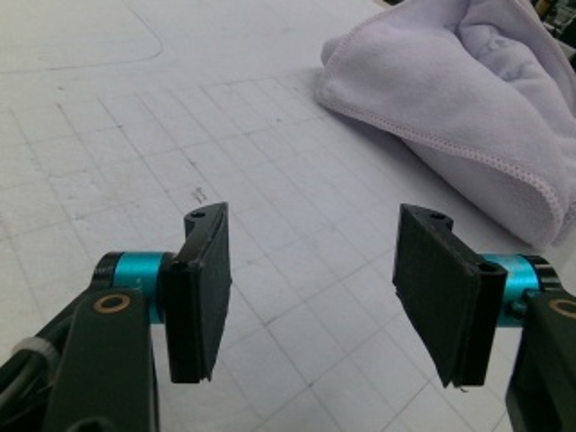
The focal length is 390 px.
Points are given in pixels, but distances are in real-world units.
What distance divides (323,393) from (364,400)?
15 millimetres

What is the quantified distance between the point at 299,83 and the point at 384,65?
0.193 ft

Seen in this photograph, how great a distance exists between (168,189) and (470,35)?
256mm

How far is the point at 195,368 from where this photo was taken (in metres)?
0.070

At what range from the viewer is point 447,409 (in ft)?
0.449

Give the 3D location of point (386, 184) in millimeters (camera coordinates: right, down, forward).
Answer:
(54, -18, 219)

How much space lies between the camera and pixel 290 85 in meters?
0.267

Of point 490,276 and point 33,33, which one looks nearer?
point 490,276

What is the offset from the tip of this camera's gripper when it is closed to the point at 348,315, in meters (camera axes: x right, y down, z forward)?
(0.017, 0.031, 0.037)

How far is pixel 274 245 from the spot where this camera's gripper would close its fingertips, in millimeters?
52

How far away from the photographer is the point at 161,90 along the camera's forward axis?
0.711 ft

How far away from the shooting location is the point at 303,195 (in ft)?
0.631

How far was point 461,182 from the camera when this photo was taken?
22.5 centimetres

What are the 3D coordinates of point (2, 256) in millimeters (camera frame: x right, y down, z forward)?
(-94, 13, 125)

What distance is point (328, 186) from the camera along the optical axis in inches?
7.98

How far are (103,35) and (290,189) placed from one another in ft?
0.530

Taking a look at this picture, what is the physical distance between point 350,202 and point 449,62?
11.7 centimetres

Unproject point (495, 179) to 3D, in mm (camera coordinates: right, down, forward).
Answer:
(110, -20, 210)

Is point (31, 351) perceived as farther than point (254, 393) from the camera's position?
No

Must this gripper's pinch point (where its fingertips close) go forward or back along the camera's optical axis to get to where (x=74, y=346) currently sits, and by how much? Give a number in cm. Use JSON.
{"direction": "back", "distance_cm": 5.9}

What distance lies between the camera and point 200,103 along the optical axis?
8.66 inches

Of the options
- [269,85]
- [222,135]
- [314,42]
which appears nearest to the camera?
[222,135]

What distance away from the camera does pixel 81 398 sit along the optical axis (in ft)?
0.155

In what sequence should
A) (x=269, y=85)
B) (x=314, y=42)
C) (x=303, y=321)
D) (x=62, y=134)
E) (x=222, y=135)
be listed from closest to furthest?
(x=303, y=321)
(x=62, y=134)
(x=222, y=135)
(x=269, y=85)
(x=314, y=42)

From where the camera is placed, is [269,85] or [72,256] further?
[269,85]

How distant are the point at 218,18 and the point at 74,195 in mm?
220

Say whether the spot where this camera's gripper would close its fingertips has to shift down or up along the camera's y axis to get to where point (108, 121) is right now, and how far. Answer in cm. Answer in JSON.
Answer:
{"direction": "up", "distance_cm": 5.3}
